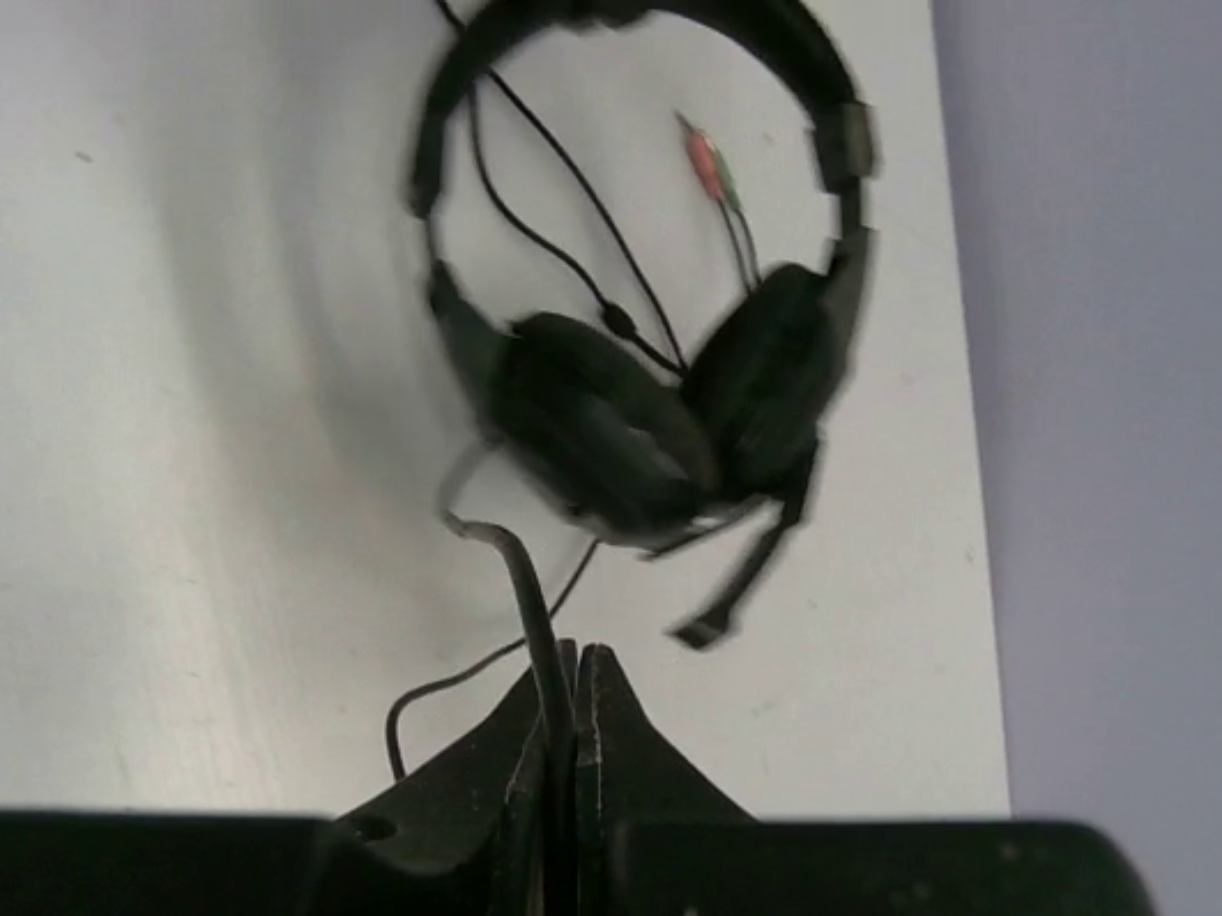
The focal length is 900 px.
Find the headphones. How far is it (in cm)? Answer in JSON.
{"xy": [652, 461], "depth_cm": 28.4}
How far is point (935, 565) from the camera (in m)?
0.595
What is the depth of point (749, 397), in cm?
29.8
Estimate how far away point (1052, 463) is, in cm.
58.6
